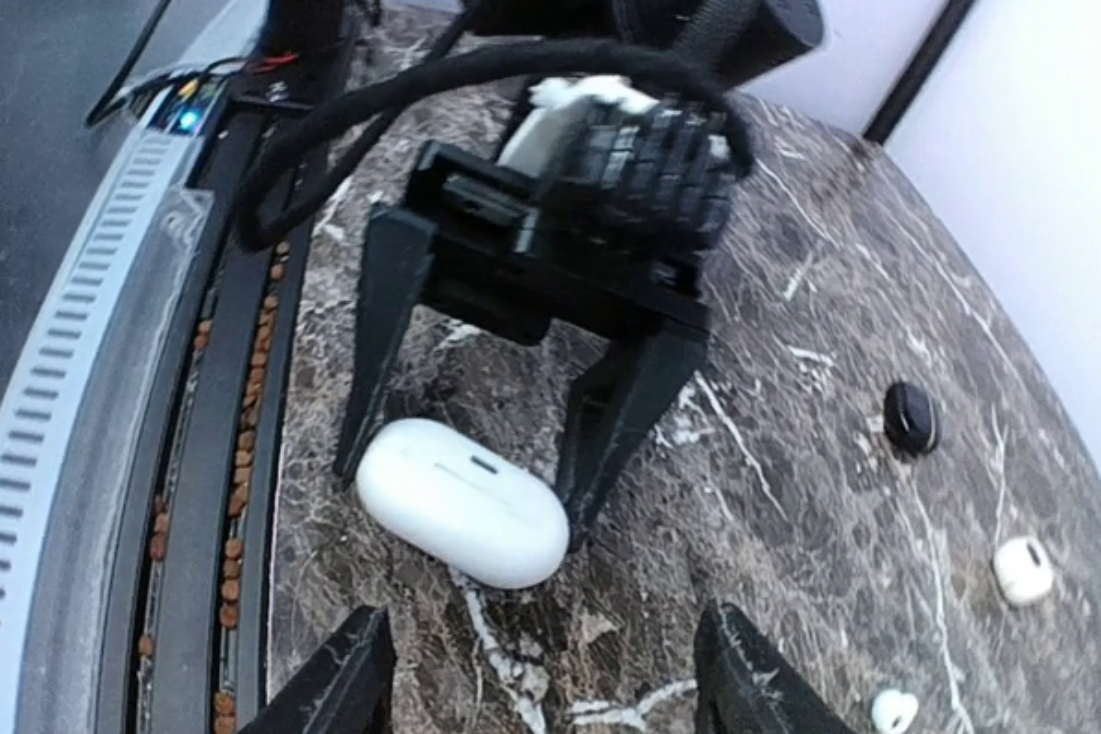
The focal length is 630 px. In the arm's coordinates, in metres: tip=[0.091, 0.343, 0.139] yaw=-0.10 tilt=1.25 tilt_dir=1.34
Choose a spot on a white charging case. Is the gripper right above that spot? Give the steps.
White charging case: pixel (447, 495)
Where the gripper would land: (406, 725)
Error right in the image ~ -0.007 m (measured in the arm's xy plane; from this camera angle, the point appears right of the landing spot)
Error up in the image ~ 0.055 m
Image right, in the arm's axes = (cos(yaw), sin(yaw)) = (cos(-0.10), sin(-0.10)) = (0.995, -0.100)
Image up, in the arm's axes = (-sin(yaw), cos(yaw)) = (0.100, 0.995)
Move = error right * image right + error up * image up = -0.007 * (0.995, -0.100) + 0.055 * (0.100, 0.995) = (-0.001, 0.055) m
Target = tip + move = (0.091, 0.343) + (-0.001, 0.055) = (0.090, 0.398) m
Length of the move = sqrt((-0.001)**2 + 0.055**2) = 0.055 m
Lined up (within 0.02 m)? 0.055 >= 0.02, so no
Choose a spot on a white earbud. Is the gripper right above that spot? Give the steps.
White earbud: pixel (1022, 563)
Where the gripper would land: (406, 725)
Error right in the image ~ 0.360 m
Error up in the image ~ 0.070 m
Image right, in the arm's axes = (cos(yaw), sin(yaw)) = (cos(-0.10), sin(-0.10)) = (0.995, -0.100)
Image up, in the arm's axes = (-sin(yaw), cos(yaw)) = (0.100, 0.995)
Move = error right * image right + error up * image up = 0.360 * (0.995, -0.100) + 0.070 * (0.100, 0.995) = (0.365, 0.034) m
Target = tip + move = (0.091, 0.343) + (0.365, 0.034) = (0.456, 0.377) m
Length of the move = sqrt(0.365**2 + 0.034**2) = 0.367 m
Lined up (within 0.02 m)? 0.367 >= 0.02, so no
